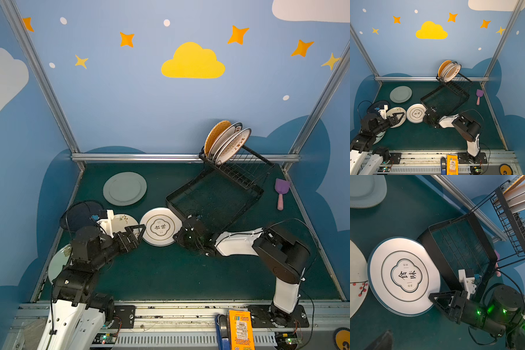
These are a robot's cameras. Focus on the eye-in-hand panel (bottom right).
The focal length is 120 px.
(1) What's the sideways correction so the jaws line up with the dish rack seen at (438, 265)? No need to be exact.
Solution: left by 4 cm
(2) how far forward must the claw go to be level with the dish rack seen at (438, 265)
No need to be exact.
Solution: roughly 28 cm
